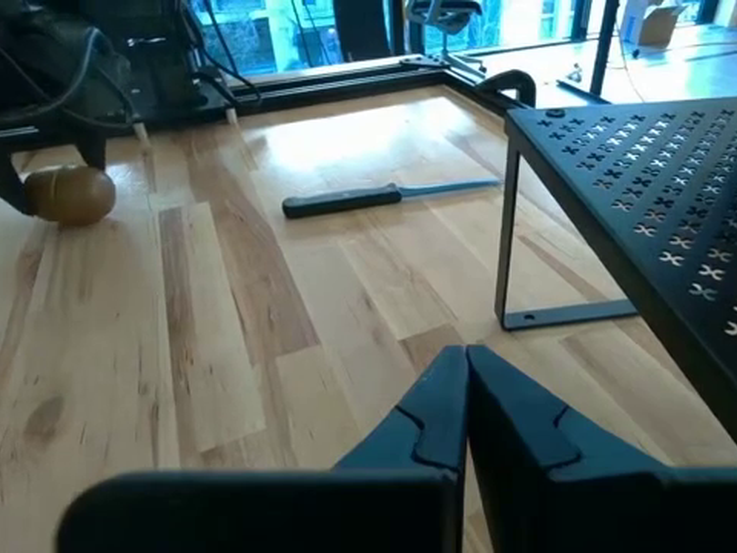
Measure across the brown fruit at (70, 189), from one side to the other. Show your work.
Real span ≈ 5.0 cm
Opposite edges: (70, 166), (70, 225)
Apparent span = 225 - 166 = 59 px
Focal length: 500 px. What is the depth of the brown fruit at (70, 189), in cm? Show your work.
Depth = focal length * real span / apparent span = 500 * 5.0 / 59 = 42.4 cm
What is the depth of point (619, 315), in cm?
33.2
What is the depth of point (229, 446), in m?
0.256
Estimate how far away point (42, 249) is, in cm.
40.4
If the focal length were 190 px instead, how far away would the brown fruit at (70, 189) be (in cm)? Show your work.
Depth = focal length * real span / apparent span = 190 * 5.0 / 59 = 16.1 cm
